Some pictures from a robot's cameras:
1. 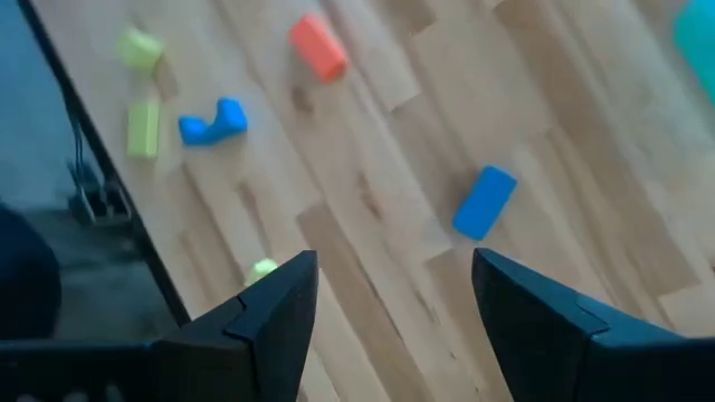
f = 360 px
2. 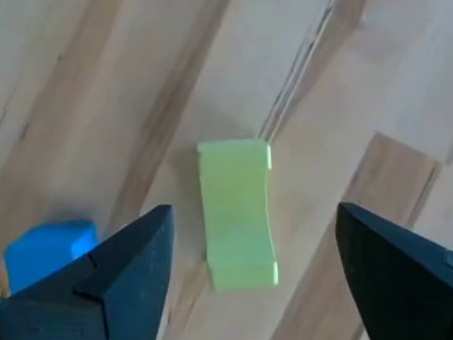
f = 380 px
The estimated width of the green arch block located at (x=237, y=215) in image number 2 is 2.7 centimeters.
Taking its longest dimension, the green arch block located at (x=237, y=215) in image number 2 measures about 6.4 centimeters.
